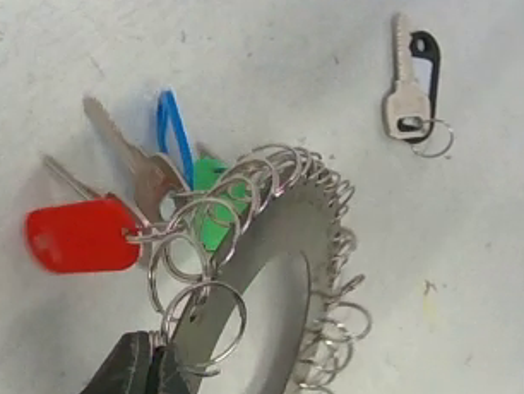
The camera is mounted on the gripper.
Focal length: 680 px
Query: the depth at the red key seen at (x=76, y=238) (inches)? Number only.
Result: 8.1
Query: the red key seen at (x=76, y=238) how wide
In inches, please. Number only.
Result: 0.9
